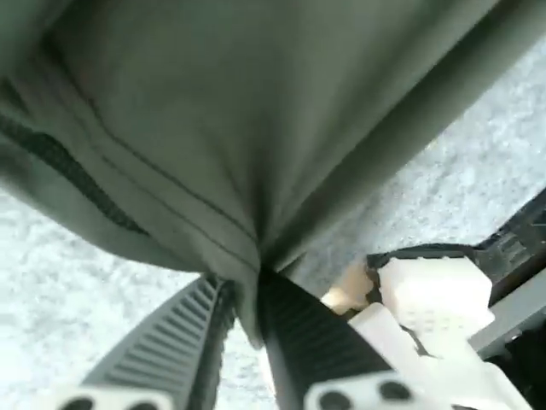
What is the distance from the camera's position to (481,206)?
6.94 inches

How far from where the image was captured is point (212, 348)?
9.4 cm

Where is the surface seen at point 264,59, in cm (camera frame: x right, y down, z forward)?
(-0.2, -3.9, 10.4)

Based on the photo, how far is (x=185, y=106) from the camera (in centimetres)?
10.6

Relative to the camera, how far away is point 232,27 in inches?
3.83

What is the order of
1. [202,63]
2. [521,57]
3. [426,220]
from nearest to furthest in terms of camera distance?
[202,63], [521,57], [426,220]

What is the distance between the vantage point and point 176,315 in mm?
99

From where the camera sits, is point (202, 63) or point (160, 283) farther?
point (160, 283)

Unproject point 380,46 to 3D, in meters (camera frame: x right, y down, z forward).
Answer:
(0.031, -0.046, 0.112)

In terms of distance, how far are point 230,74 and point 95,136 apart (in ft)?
0.130

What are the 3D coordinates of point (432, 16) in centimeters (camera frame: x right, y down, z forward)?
(4.6, -5.3, 10.9)

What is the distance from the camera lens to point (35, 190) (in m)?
0.102

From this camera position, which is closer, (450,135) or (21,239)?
(21,239)

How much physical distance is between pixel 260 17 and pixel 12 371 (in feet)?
0.538

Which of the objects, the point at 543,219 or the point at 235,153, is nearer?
the point at 235,153

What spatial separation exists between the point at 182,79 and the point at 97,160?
32mm

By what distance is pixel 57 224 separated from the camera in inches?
4.69

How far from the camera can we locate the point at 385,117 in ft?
0.414

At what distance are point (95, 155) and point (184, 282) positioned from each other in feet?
0.202

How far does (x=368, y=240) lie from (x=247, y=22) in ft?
0.342

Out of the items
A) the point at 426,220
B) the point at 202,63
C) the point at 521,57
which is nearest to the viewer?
the point at 202,63

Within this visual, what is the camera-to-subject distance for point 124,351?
0.281 feet

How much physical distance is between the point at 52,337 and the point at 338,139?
131 mm
